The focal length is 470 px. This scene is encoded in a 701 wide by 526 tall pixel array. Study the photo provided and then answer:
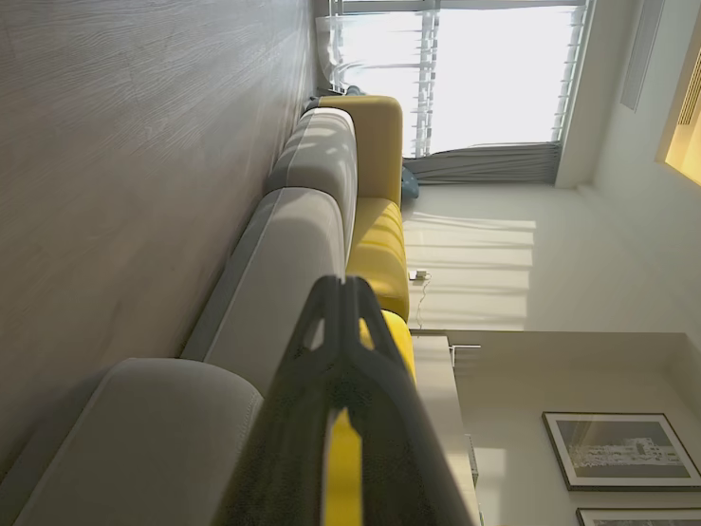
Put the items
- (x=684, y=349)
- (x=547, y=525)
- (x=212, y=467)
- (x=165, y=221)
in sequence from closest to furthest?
(x=212, y=467) → (x=165, y=221) → (x=547, y=525) → (x=684, y=349)

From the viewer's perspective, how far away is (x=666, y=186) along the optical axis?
3.23m

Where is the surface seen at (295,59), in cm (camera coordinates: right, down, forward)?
(-32.2, -118.6, 262.5)

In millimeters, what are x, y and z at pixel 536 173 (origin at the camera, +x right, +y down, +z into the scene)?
(1707, -828, 4202)

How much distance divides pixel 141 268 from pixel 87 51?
0.42 meters

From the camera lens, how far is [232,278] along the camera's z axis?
4.298ft

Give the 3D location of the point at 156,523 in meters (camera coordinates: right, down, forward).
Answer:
(-0.205, 0.274, 0.499)

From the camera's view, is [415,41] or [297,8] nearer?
[297,8]

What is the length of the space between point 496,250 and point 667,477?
5.177 feet

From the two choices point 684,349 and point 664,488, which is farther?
point 684,349

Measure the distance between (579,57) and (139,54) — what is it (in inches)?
152.23

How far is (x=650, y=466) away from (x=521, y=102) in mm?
2945

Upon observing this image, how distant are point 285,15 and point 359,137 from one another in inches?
34.88

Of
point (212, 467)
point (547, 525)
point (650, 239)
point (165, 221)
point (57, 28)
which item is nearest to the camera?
point (212, 467)

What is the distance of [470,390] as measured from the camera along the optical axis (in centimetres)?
255.5

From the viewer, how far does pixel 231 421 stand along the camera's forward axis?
624 millimetres

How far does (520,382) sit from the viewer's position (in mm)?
2634

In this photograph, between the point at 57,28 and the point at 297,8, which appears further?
the point at 297,8

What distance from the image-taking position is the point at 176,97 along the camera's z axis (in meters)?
1.11

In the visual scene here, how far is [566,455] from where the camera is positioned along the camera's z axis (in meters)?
2.27

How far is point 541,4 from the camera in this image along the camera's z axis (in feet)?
11.70

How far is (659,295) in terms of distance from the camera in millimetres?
2945

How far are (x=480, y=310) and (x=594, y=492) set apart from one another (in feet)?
3.26
